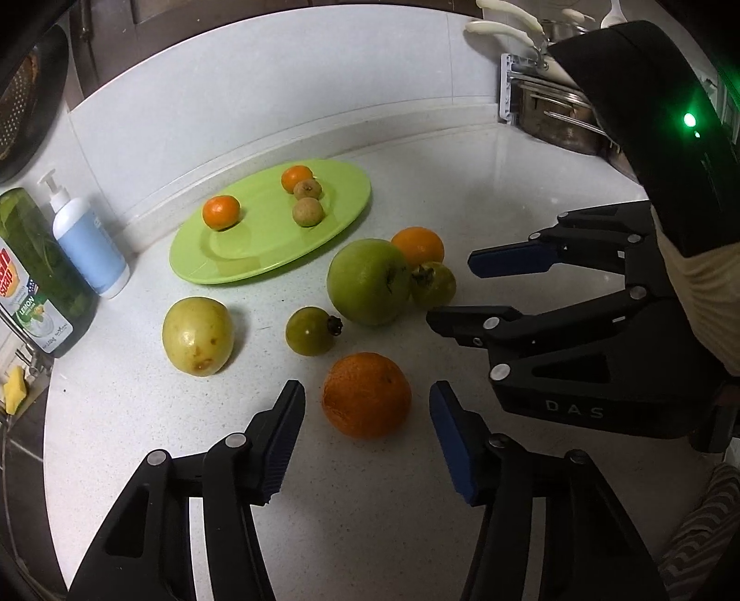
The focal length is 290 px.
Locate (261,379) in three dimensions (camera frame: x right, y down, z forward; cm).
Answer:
(-6.3, 4.0, 15.9)

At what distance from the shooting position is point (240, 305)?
0.20m

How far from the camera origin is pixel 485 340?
108mm

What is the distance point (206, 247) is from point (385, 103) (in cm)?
34.8

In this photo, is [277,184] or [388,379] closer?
[388,379]

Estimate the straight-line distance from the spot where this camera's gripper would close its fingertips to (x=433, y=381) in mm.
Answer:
39

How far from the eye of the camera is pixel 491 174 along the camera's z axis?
29.3 cm

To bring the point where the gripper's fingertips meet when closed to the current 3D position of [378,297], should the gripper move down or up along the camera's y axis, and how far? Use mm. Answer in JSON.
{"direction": "up", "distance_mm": 43}

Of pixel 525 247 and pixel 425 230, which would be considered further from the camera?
pixel 425 230

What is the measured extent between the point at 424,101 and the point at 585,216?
0.41 metres

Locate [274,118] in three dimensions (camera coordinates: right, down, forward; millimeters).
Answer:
(-124, -265, 303)

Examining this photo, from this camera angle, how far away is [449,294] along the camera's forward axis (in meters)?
0.16

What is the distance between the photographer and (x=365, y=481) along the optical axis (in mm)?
117

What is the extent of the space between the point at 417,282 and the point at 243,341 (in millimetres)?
120

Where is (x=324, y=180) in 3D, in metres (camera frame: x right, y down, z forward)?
(-0.047, -0.149, 0.291)

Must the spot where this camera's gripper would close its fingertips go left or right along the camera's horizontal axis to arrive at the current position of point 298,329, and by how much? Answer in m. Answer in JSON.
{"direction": "left", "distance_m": 0.037}

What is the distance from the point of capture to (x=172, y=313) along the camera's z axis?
140mm

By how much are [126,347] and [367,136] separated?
41.9 cm

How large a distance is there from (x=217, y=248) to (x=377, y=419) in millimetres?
233

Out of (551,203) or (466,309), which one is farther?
(551,203)

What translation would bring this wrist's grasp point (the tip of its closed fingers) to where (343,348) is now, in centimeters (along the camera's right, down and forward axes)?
(-1.3, -1.4, 3.6)

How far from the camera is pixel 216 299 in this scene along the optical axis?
0.688 feet

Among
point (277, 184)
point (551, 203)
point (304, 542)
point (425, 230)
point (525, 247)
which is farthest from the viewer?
point (277, 184)

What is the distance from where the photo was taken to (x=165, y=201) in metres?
0.29

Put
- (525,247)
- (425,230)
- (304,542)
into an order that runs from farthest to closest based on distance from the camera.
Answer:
(425,230), (525,247), (304,542)

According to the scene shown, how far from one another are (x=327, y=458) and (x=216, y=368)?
0.08m

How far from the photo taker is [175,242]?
0.25 metres
